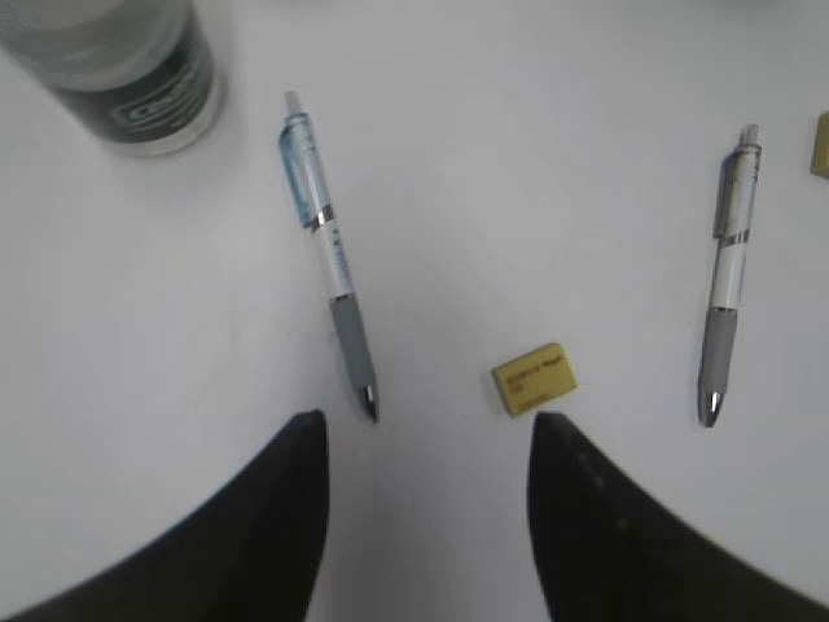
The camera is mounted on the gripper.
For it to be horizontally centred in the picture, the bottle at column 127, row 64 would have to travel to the right.
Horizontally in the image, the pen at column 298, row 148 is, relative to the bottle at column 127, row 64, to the right.
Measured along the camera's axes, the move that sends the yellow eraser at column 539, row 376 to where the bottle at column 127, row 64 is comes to 14.3 cm left, 10.8 cm up and 7.7 cm back.
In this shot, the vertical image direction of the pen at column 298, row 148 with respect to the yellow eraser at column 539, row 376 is up.
